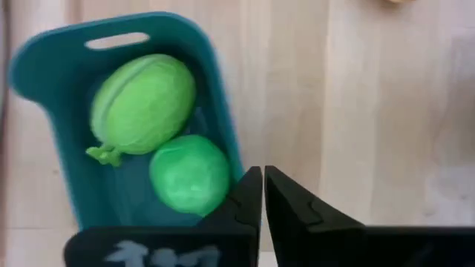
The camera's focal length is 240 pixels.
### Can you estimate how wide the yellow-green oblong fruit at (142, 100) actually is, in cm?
6.9 cm

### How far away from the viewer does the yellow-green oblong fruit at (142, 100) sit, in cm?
13.6 cm

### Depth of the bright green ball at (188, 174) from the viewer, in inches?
5.5 in

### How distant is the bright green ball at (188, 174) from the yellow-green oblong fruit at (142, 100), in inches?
1.9 in

